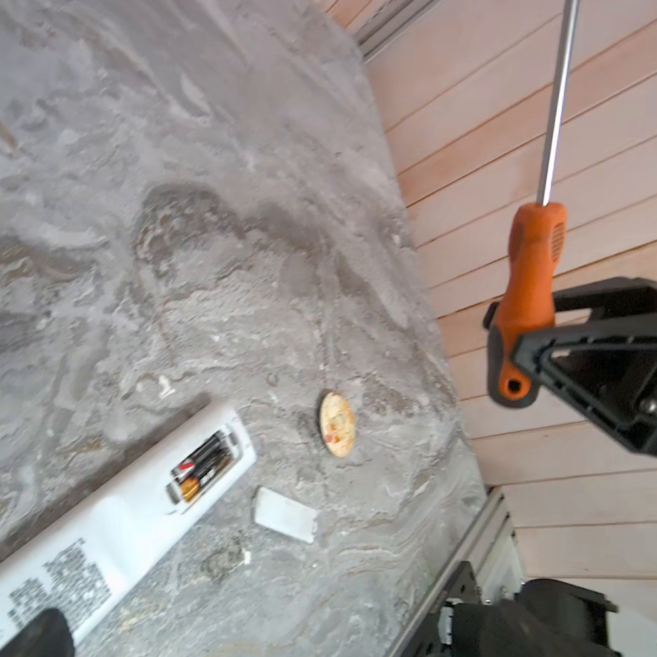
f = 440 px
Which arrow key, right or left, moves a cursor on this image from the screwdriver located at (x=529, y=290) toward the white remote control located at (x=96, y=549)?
Left.
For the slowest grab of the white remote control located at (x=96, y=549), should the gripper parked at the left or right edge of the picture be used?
Right.
